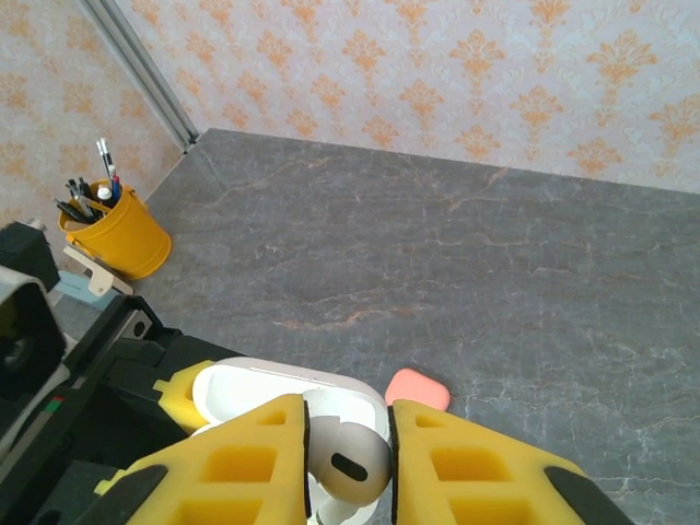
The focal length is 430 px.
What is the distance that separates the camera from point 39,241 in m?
0.114

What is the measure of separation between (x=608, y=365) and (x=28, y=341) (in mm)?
450

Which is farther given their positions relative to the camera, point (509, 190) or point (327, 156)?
point (327, 156)

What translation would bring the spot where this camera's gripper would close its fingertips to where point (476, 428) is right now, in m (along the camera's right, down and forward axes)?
(0.021, -0.005, -0.018)

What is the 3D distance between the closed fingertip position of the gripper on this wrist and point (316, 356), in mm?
401

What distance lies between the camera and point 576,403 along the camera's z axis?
15.51 inches

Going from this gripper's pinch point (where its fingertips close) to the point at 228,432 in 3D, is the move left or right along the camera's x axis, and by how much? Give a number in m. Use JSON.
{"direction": "left", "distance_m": 0.022}

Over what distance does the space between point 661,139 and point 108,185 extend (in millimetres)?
661

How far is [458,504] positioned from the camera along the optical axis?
0.057 meters

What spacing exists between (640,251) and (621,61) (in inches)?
7.81

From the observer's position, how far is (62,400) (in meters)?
0.134

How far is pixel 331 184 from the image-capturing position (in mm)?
645

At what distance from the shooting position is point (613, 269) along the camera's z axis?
1.511ft

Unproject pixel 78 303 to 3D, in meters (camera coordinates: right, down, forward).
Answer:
(-0.408, 0.066, 0.626)

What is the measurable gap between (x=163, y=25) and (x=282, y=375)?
2.352 ft

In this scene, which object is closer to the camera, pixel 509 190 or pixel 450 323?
pixel 450 323

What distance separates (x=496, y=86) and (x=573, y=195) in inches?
6.53

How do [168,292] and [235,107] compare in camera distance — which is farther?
[235,107]

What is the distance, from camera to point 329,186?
0.643 m

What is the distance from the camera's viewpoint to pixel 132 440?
0.483 ft

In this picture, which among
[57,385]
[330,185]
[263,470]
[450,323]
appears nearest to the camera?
[263,470]

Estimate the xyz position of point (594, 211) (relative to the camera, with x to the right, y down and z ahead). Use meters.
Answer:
(0.288, -0.057, 0.509)

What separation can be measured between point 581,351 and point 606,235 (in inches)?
5.94

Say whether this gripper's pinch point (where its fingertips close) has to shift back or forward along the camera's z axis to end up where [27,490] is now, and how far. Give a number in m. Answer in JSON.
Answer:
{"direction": "forward", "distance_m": 0.023}

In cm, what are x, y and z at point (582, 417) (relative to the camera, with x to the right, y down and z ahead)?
(20.7, 14.4, 38.5)

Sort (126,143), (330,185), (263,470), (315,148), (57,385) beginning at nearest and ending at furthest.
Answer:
(263,470)
(57,385)
(330,185)
(315,148)
(126,143)

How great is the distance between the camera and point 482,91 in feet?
1.674
